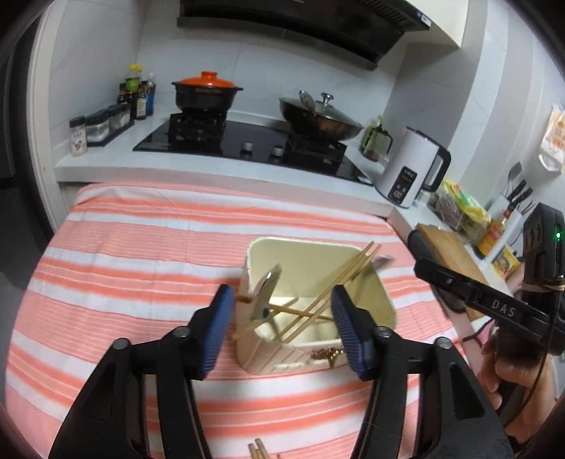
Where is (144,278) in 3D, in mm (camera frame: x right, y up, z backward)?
(-213, -70, -288)

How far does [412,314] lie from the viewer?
0.368m

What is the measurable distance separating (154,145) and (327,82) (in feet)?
2.676

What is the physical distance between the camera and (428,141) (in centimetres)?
48.7

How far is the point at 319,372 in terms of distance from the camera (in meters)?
0.257

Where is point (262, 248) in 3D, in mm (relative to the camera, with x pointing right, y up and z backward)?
(-21, -17, -252)

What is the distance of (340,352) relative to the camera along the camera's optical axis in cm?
19.1

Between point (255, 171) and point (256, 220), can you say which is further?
point (255, 171)

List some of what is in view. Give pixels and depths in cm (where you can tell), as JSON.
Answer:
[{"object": "metal spoon", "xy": [266, 292]}, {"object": "orange-and-white striped cloth", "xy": [141, 254], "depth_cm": 31.7}, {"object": "cream square utensil holder", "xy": [368, 279], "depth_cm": 26.3}, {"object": "white kettle", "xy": [411, 166], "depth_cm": 54.4}, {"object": "orange-lidded pot", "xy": [206, 92], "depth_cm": 53.1}, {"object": "wok", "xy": [321, 117], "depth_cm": 58.1}]

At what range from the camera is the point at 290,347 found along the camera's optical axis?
0.164 metres

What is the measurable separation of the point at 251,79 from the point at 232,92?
30.1 cm

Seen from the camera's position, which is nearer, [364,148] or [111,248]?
[111,248]

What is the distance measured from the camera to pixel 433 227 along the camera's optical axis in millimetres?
549

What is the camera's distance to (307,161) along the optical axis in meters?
0.665

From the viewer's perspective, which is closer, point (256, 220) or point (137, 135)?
point (256, 220)

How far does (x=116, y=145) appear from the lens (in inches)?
18.81

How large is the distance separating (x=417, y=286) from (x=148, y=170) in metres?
0.686

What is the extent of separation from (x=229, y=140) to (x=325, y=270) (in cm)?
54.8
